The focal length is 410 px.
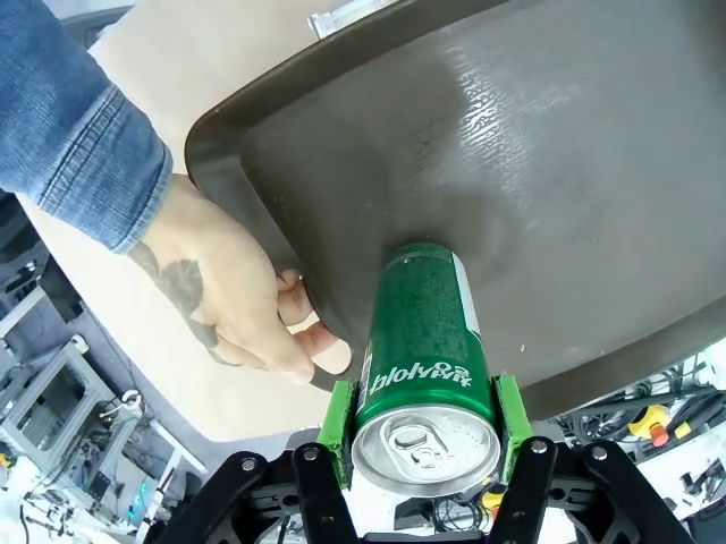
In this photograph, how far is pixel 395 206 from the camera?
9.13 inches

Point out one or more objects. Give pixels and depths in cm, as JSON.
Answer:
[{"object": "can", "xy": [427, 322], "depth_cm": 15.2}, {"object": "tray", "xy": [546, 170], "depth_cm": 21.1}]

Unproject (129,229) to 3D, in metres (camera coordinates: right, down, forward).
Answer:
(-0.107, -0.022, 0.169)

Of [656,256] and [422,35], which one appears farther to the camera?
[656,256]

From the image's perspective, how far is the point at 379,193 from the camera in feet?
0.751

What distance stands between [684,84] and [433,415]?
0.785 feet

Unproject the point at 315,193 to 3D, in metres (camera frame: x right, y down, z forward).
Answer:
(-0.026, -0.048, 0.233)

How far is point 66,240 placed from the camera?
0.475 meters

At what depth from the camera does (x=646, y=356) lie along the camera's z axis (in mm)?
251

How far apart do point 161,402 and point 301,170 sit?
7.338ft

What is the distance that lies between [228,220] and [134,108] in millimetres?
84

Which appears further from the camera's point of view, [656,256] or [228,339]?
[656,256]

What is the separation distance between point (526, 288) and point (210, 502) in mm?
220

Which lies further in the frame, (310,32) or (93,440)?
(93,440)

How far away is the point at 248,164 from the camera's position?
228 mm

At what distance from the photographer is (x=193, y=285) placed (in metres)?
0.187

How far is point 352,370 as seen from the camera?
29.3 centimetres

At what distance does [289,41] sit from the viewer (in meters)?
0.335
